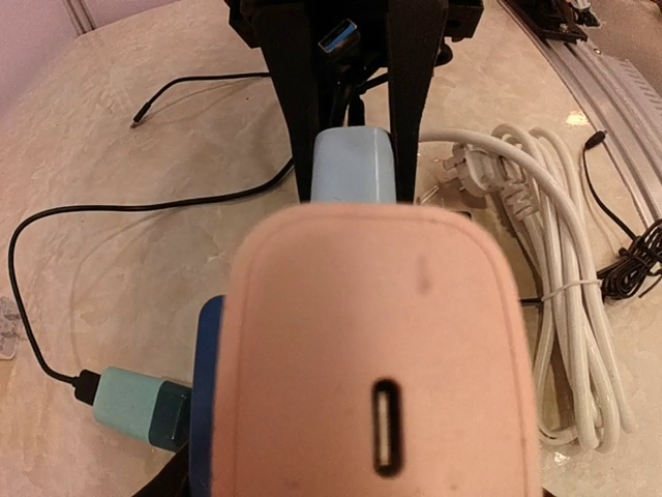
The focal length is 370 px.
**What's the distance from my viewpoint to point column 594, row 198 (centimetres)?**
It's about 19.4 centimetres away.

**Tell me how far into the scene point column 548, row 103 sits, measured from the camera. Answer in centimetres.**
Depth: 24.7 centimetres.

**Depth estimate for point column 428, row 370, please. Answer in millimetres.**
Around 41 millimetres.

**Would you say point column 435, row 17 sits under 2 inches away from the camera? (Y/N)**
N.

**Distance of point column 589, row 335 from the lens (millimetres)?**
Its depth is about 125 millimetres.

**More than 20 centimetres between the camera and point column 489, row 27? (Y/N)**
Y.

